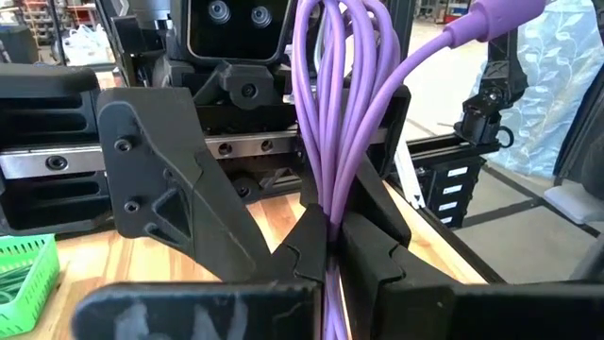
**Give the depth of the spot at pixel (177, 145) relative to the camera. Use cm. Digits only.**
10.1

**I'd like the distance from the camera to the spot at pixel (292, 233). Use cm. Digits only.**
8.1

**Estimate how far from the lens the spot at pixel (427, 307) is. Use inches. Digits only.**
1.7

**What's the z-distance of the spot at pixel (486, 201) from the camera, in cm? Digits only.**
198.1

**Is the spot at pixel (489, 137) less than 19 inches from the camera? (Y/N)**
N

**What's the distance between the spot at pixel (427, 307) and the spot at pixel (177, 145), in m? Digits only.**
0.087

